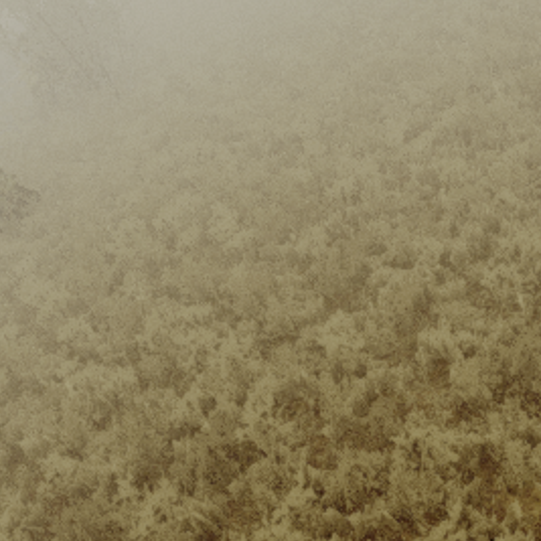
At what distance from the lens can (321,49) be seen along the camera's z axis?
1417 centimetres

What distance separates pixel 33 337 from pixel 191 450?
3822mm

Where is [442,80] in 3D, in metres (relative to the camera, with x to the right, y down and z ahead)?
(3.04, -3.43, 11.43)

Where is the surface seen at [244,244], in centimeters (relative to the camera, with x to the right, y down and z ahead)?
(-42, -44, 974)

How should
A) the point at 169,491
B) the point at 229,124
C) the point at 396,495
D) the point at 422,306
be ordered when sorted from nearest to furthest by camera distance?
1. the point at 396,495
2. the point at 169,491
3. the point at 422,306
4. the point at 229,124

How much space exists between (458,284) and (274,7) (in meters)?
14.4

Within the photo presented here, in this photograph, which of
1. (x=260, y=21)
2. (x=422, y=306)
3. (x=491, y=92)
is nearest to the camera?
(x=422, y=306)

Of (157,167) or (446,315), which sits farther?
(157,167)

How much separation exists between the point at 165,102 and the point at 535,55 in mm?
8336

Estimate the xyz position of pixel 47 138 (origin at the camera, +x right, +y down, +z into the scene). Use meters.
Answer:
(-5.78, -3.45, 16.21)

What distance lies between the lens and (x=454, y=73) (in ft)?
37.9

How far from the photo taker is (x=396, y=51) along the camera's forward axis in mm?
12870

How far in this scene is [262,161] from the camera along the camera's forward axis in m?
12.0

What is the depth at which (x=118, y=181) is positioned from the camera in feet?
41.5

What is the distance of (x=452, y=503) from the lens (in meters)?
5.69

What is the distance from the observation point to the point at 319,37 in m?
15.1

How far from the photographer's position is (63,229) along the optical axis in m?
11.5

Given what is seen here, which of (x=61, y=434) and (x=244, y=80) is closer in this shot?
(x=61, y=434)

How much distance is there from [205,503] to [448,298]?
3.50m

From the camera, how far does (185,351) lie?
26.7ft

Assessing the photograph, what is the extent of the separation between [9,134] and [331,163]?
1016cm

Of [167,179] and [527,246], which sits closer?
[527,246]

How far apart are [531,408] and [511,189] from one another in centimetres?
357
